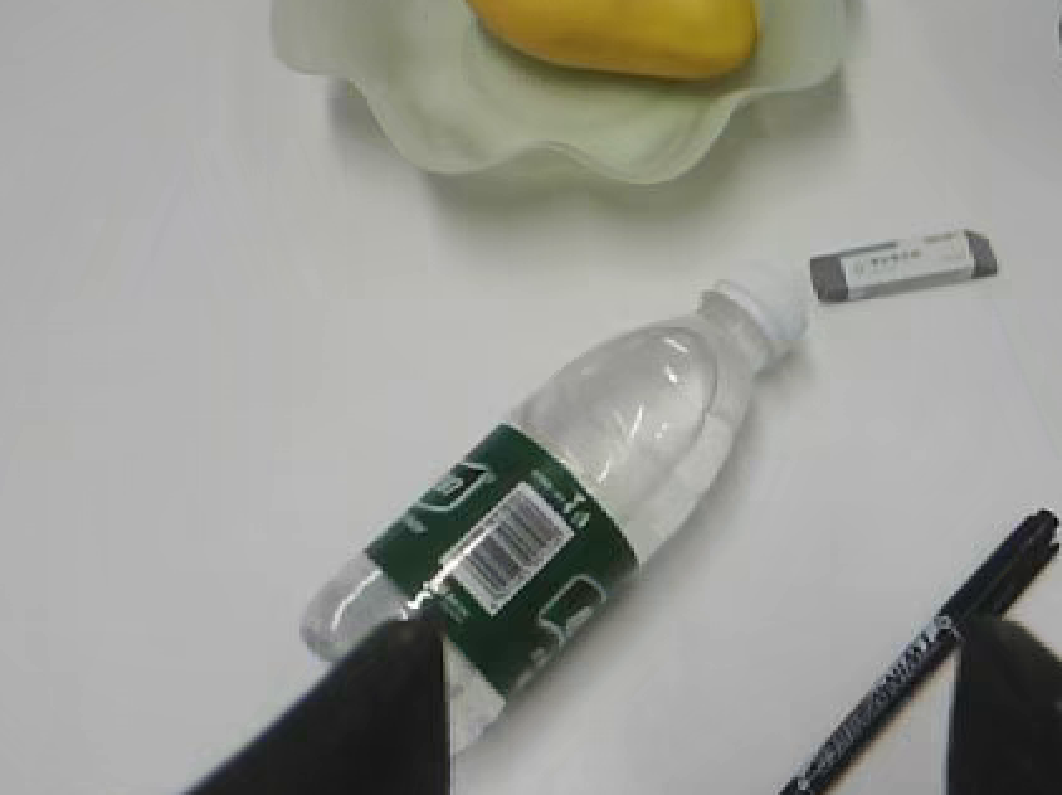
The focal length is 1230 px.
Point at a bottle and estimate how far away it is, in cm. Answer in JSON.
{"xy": [522, 544], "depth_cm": 32.7}
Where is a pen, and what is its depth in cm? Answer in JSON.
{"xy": [1030, 547], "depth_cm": 36.7}
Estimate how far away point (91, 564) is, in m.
0.390
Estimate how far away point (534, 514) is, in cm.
33.0
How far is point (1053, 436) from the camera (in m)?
0.393
